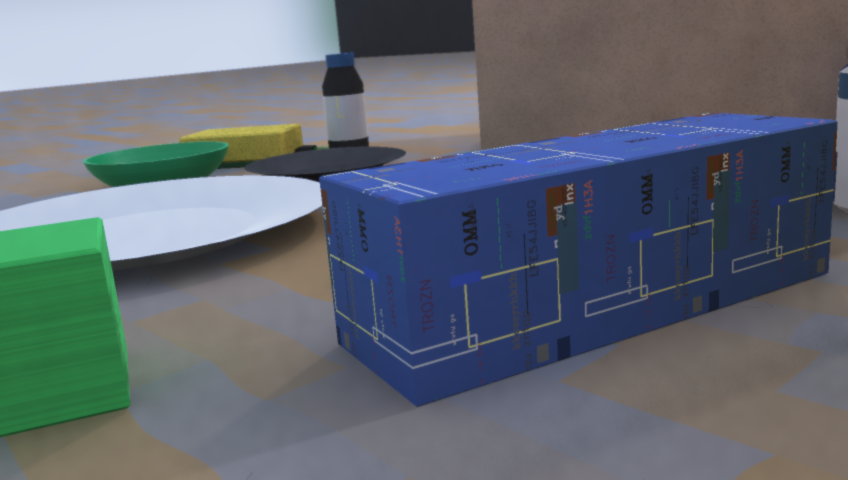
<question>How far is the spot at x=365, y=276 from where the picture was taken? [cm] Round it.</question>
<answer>approximately 26 centimetres</answer>
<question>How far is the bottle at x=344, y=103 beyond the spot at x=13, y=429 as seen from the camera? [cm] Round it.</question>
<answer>approximately 55 centimetres</answer>
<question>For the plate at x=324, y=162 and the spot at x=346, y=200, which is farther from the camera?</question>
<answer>the plate at x=324, y=162</answer>
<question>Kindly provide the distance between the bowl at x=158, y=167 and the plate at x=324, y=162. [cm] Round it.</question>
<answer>approximately 16 centimetres</answer>
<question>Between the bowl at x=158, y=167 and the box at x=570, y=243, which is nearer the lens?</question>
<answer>the box</answer>
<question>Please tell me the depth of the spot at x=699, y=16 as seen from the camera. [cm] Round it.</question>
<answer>approximately 46 centimetres</answer>
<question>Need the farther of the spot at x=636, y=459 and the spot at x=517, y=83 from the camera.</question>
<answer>the spot at x=517, y=83</answer>
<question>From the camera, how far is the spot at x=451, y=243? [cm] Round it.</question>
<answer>approximately 24 centimetres</answer>
